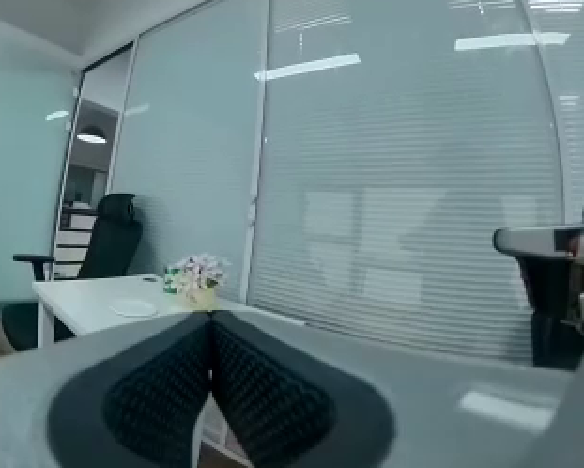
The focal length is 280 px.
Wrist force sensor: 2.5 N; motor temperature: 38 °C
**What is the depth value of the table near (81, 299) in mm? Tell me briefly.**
Looks like 792 mm.

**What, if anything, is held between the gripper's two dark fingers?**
Nothing

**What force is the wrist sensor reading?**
The wrist force sensor reads 2.5 N.

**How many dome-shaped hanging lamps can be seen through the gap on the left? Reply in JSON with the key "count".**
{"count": 1}

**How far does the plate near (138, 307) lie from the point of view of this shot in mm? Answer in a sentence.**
It's roughly 862 mm from the lens.

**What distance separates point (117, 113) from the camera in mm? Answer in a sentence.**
It's 1745 mm away.

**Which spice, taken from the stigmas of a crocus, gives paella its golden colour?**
Saffron

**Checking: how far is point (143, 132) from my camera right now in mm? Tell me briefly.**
About 1487 mm.

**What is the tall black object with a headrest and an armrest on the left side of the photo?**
It is a black office chair.

